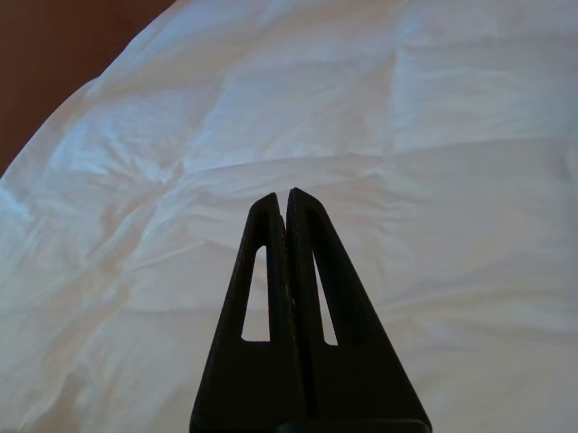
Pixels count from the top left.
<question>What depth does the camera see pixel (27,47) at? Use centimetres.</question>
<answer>180.8</answer>
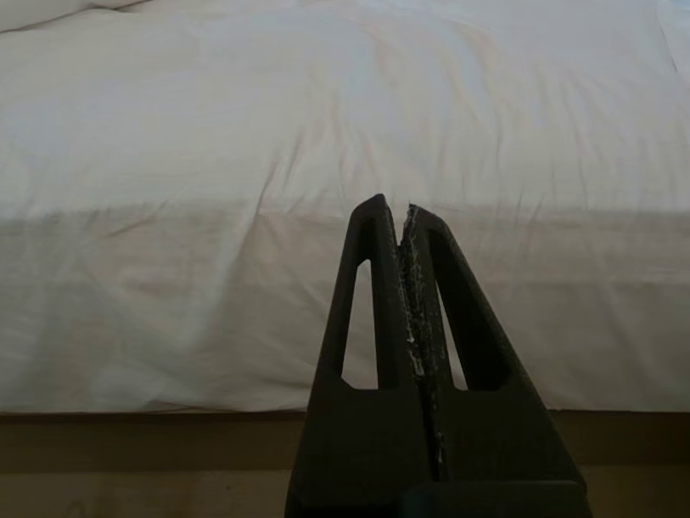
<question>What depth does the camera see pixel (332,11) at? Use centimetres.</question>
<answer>56.4</answer>
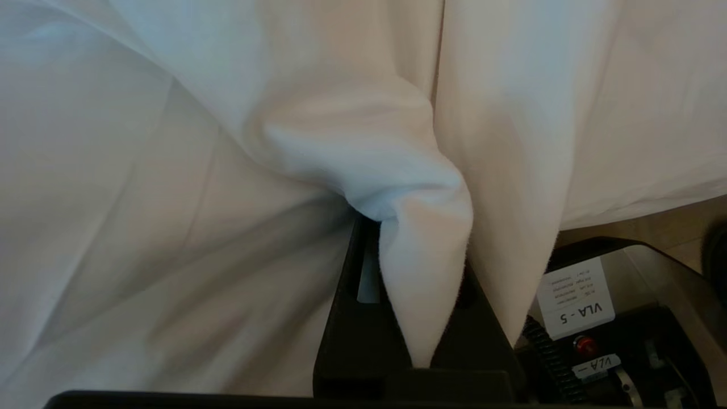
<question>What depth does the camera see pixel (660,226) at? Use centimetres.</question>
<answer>76.3</answer>
